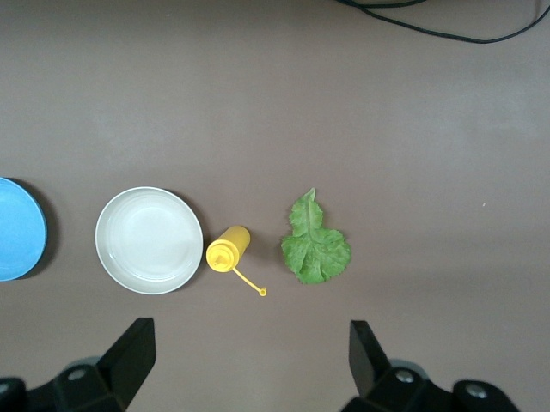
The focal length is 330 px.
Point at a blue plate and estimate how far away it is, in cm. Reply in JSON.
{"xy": [23, 235], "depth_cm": 61.3}
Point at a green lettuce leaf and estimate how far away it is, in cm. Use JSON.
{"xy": [318, 252], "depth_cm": 59.0}
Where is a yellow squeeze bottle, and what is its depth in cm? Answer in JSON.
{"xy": [224, 252], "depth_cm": 46.0}
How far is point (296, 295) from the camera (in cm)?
62.2
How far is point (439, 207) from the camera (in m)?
0.589
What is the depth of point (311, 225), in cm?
58.4
